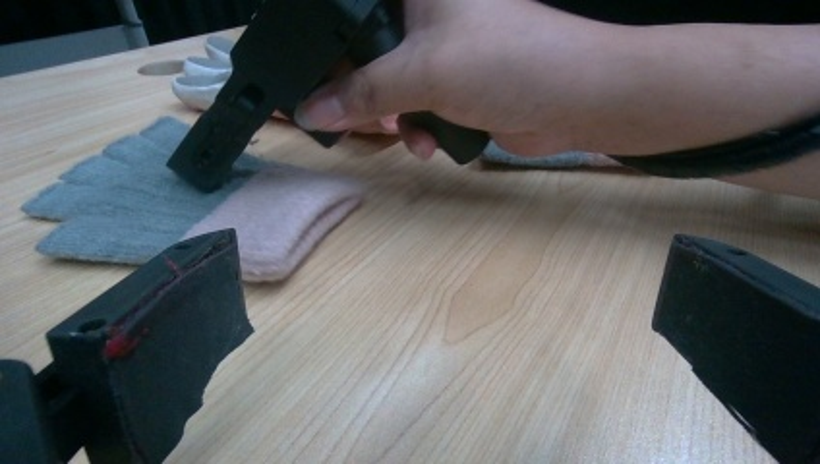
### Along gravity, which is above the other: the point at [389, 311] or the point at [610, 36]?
The point at [610, 36]

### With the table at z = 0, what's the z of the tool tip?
5.4 cm

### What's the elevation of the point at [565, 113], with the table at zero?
6.2 cm

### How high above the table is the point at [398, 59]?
7.8 cm

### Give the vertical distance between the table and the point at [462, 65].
7.9 cm

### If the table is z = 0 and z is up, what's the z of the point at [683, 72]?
8.1 cm

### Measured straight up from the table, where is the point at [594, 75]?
7.8 cm

